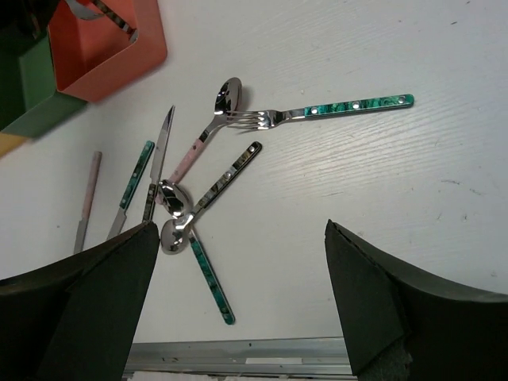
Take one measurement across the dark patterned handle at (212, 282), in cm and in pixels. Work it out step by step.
Actual size ≈ 13.4 cm
Edges: (189, 231), (232, 324)
Apparent size = sqrt((232 - 189)^2 + (324 - 231)^2) = 102 px
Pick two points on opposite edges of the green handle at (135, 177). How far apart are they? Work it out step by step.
Actual size ≈ 11.4 cm
Edges: (122, 208), (151, 141)
Apparent size = sqrt((151 - 122)^2 + (208 - 141)^2) = 73 px
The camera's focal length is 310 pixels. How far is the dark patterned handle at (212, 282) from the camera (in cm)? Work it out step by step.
Distance = focal length * actual size / apparent size = 310 * 13.4 / 102 = 40.7 cm
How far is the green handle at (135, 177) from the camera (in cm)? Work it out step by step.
Distance = focal length * actual size / apparent size = 310 * 11.4 / 73 = 48.4 cm
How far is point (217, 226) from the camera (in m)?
0.416
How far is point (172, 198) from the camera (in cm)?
42.2
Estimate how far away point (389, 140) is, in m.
0.330
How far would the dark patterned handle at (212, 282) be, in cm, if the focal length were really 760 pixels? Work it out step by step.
Distance = focal length * actual size / apparent size = 760 * 13.4 / 102 = 99.8 cm
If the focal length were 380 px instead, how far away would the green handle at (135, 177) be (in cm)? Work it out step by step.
Distance = focal length * actual size / apparent size = 380 * 11.4 / 73 = 59.3 cm
